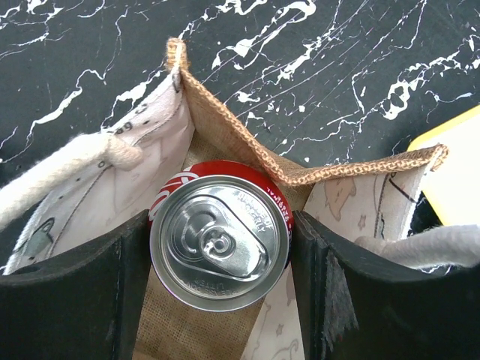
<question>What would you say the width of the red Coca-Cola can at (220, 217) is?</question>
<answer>roughly 5.4 centimetres</answer>
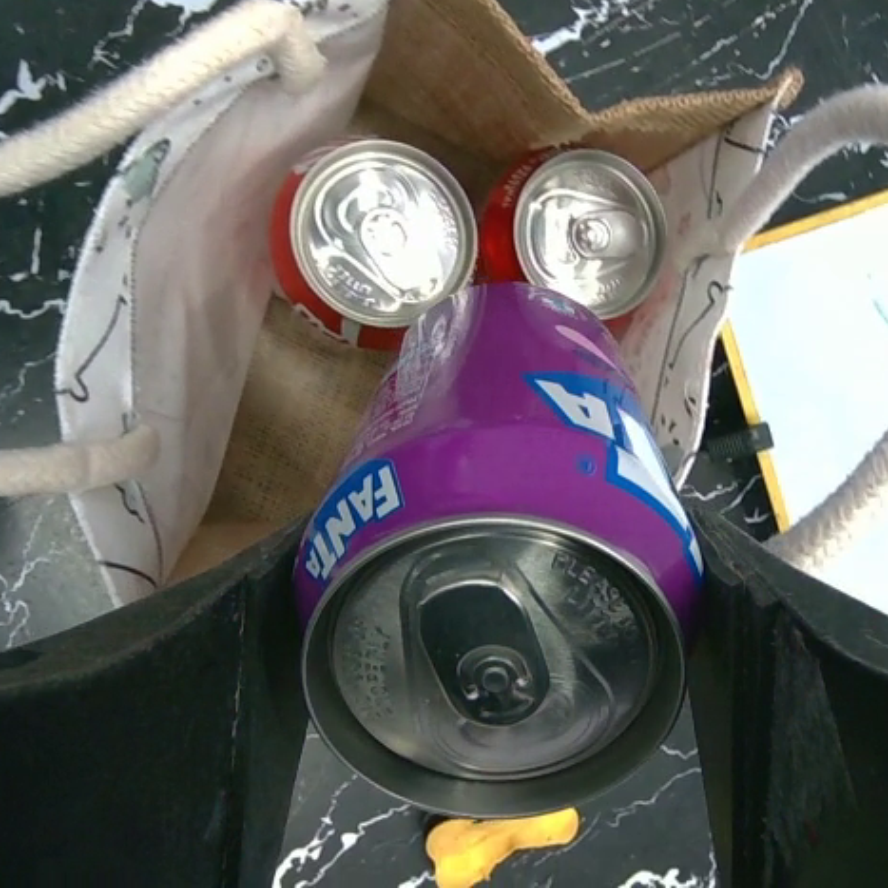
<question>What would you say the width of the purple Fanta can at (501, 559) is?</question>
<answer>roughly 5.6 centimetres</answer>
